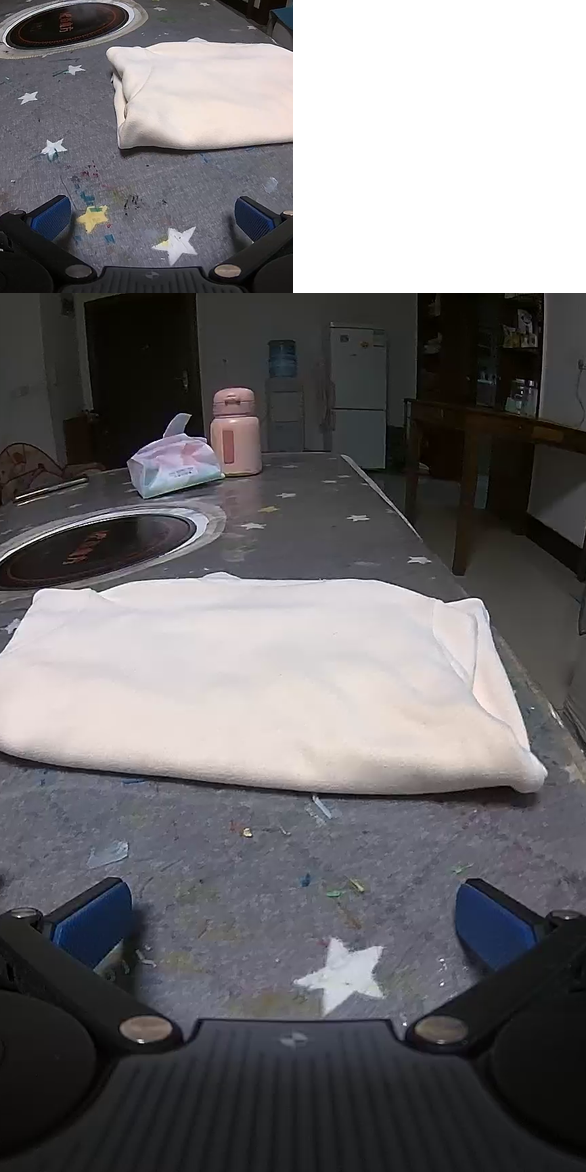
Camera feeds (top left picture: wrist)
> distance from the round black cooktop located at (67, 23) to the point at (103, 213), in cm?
Just about 38.3 centimetres.
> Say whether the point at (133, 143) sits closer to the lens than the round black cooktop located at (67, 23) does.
Yep
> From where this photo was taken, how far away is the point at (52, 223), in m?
0.118 metres.
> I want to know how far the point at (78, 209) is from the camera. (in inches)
It's about 6.8 inches away.
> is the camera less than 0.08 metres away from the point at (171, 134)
Nope
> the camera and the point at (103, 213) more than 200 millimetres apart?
Nope
